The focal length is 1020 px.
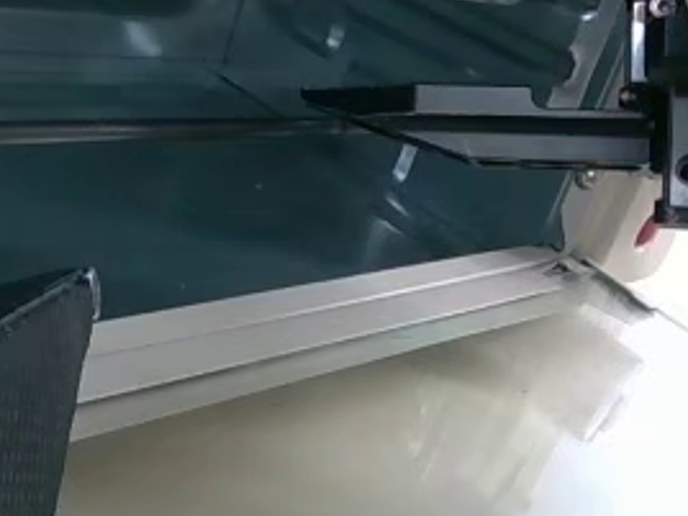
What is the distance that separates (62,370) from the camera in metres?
0.094

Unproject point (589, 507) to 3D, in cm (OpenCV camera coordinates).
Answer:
(7.0, 7.1, 28.9)

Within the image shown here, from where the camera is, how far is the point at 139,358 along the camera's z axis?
212 mm

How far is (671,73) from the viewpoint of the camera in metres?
0.221

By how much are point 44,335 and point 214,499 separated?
16.2 cm

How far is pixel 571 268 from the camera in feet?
1.130

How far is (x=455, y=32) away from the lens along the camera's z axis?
0.385 meters

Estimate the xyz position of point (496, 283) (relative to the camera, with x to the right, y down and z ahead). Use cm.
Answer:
(4.5, 0.8, 30.3)

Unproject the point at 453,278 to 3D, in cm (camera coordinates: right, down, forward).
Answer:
(3.1, 0.6, 28.9)

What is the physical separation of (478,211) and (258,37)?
0.129m

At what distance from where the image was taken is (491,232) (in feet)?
1.242

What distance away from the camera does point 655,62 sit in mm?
227

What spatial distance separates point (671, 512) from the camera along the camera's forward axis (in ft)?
0.980

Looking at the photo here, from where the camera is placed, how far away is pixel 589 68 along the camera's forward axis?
31.3cm
